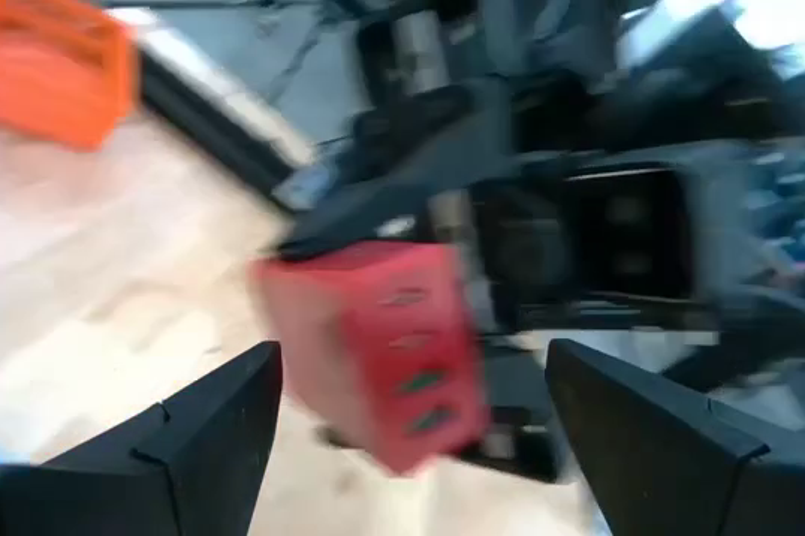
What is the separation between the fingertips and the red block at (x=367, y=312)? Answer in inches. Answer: around 0.7 in
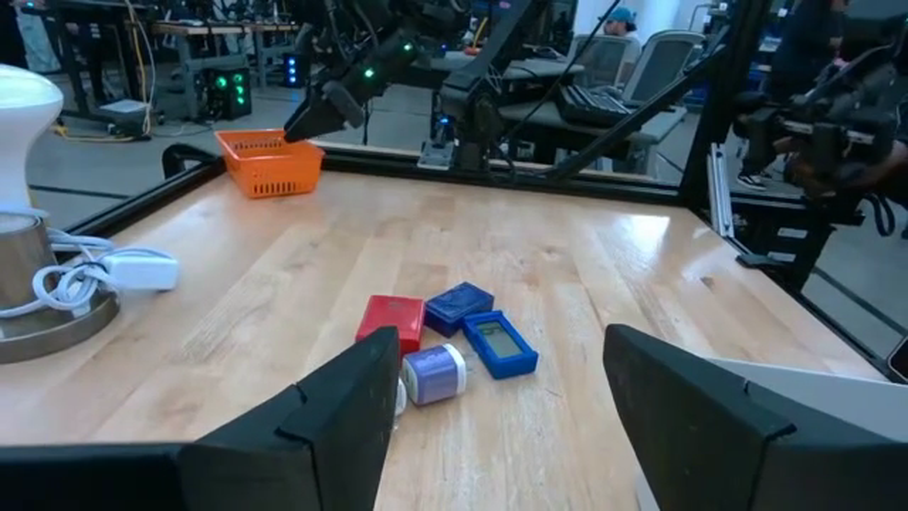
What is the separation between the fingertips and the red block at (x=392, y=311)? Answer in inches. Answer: around 10.0 in
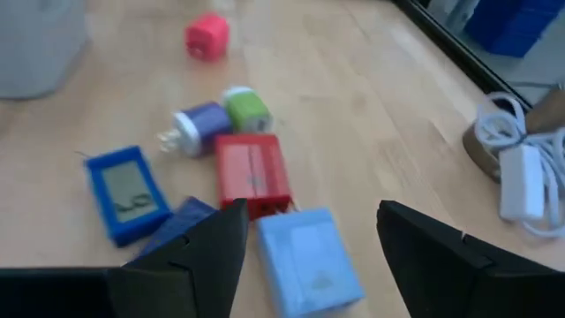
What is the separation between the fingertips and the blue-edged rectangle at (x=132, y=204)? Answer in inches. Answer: around 4.8 in
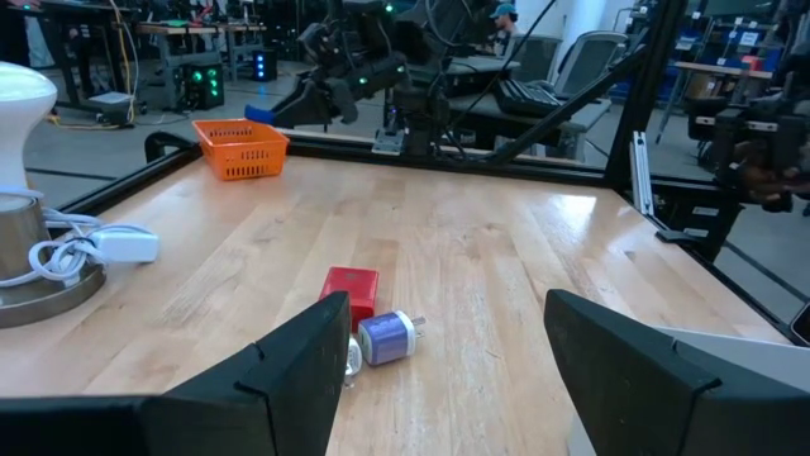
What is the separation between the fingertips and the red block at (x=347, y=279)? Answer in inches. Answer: around 9.7 in
